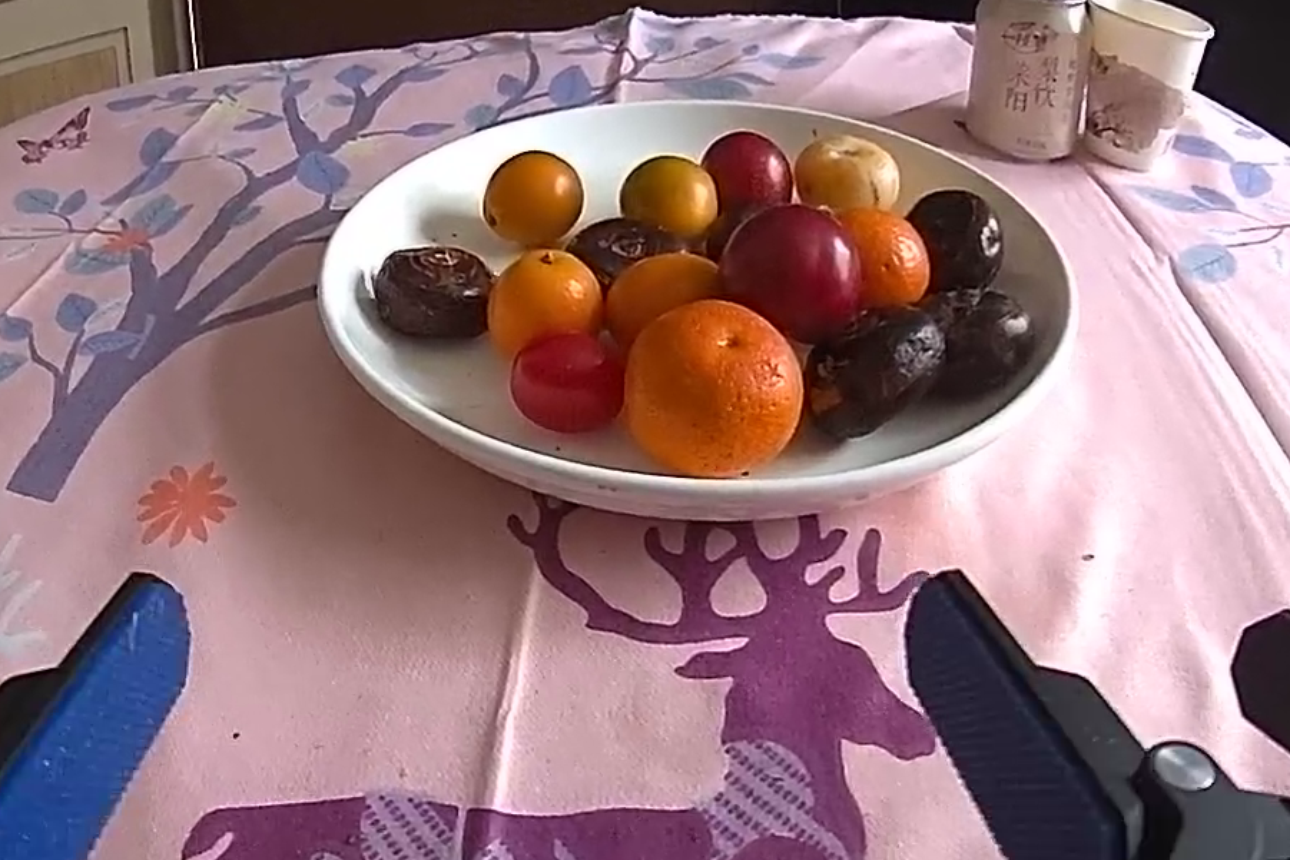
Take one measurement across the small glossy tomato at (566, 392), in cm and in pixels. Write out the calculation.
True size ~ 2.7 cm
Opposite edges: (566, 334), (566, 432)
Size in the image = 432 - 334 = 98 px
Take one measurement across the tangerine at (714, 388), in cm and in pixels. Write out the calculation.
True size ~ 4.5 cm
Opposite edges: (624, 388), (802, 388)
Size in the image = 802 - 624 = 178 px
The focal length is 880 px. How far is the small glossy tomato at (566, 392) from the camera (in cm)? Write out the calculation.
Depth = focal length * true size / size in the image = 880 * 2.7 / 98 = 24.2 cm
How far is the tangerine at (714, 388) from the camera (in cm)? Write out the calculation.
Depth = focal length * true size / size in the image = 880 * 4.5 / 178 = 22.2 cm
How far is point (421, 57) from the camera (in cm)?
56.4
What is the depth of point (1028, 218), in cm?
28.7
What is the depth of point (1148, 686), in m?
0.17
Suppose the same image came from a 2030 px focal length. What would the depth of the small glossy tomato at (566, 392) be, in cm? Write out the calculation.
Depth = focal length * true size / size in the image = 2030 * 2.7 / 98 = 55.9 cm
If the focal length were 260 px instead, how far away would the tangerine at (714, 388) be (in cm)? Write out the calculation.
Depth = focal length * true size / size in the image = 260 * 4.5 / 178 = 6.6 cm
